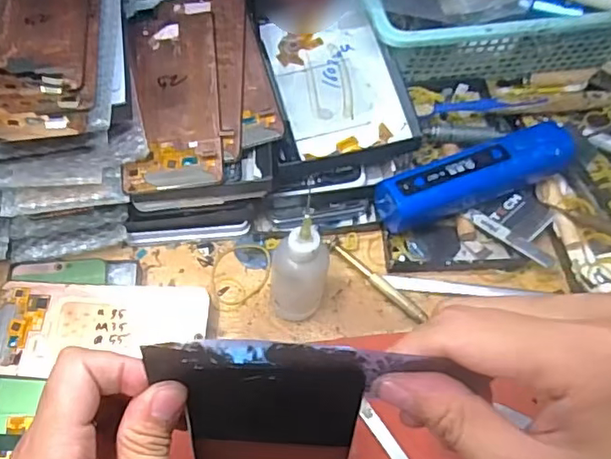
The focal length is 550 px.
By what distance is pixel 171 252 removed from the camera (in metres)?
0.422

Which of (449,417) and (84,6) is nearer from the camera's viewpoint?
(449,417)

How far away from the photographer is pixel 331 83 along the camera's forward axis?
0.457 m

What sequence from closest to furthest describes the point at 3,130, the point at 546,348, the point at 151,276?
the point at 546,348, the point at 3,130, the point at 151,276

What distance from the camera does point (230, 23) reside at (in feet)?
1.406

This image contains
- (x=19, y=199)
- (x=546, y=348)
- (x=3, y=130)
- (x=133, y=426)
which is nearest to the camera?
(x=546, y=348)

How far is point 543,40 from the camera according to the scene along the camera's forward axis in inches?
19.01

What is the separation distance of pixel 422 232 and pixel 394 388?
0.229 meters

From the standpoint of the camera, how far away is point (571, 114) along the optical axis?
0.493 m

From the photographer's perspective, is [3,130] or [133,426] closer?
[133,426]

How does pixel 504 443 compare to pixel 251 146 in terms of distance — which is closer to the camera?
pixel 504 443

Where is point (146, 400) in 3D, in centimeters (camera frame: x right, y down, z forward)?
(-6.6, 7.1, 21.3)

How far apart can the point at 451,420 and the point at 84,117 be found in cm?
25.3

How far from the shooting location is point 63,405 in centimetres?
19.1

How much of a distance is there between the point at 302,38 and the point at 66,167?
22.9 centimetres

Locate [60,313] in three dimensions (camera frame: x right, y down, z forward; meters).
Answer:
(-0.177, 0.060, 0.367)

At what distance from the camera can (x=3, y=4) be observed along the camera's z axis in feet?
1.215

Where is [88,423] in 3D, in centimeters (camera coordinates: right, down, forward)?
(-8.6, 7.7, 19.9)

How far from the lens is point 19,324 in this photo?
1.177ft

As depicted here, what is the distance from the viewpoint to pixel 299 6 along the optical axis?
1.532 ft

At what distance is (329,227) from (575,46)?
0.236 metres

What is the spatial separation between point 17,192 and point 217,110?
0.151 meters

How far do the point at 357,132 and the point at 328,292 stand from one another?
0.120 meters
